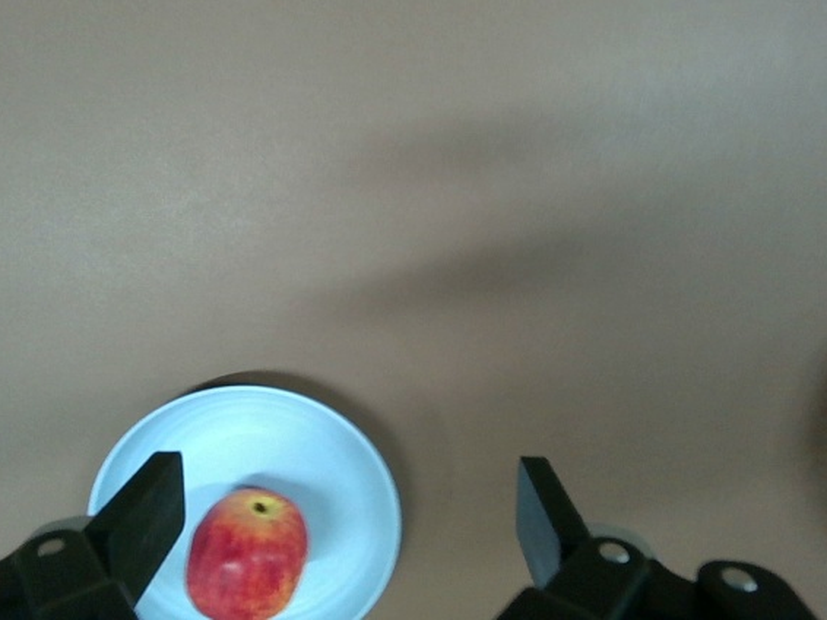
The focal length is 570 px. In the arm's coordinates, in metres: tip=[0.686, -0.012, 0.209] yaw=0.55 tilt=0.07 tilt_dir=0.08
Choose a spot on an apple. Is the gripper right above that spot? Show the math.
Apple: pixel (247, 553)
Going straight down, the gripper lands at: (352, 332)
Gap right in the image ≈ -0.064 m
Gap up in the image ≈ -0.112 m
Image right, in the arm's axes = (cos(yaw), sin(yaw)) = (cos(0.55), sin(0.55)) = (0.853, 0.523)
Image up, in the arm's axes = (-sin(yaw), cos(yaw)) = (-0.523, 0.853)
Move = gap right · image right + gap up · image up = -0.064 · (0.853, 0.523) + (-0.112) · (-0.523, 0.853) = (0.004, -0.129) m
Target = tip + move = (0.686, -0.012) + (0.004, -0.129) = (0.690, -0.141) m
Length of the move = √(0.004² + (-0.129)²) = 0.129 m
Lined up (within 0.02 m)? 0.129 ≥ 0.02, so no
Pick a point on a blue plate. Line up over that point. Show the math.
Blue plate: pixel (238, 436)
Going straight down, the gripper lands at: (352, 332)
Gap right in the image ≈ -0.077 m
Gap up in the image ≈ -0.066 m
Image right, in the arm's axes = (cos(yaw), sin(yaw)) = (cos(0.55), sin(0.55)) = (0.853, 0.523)
Image up, in the arm's axes = (-sin(yaw), cos(yaw)) = (-0.523, 0.853)
Move = gap right · image right + gap up · image up = -0.077 · (0.853, 0.523) + (-0.066) · (-0.523, 0.853) = (-0.031, -0.097) m
Target = tip + move = (0.686, -0.012) + (-0.031, -0.097) = (0.655, -0.109) m
Length of the move = √((-0.031)² + (-0.097)²) = 0.102 m
Lined up already (within 0.02 m)? 0.102 ≥ 0.02, so no
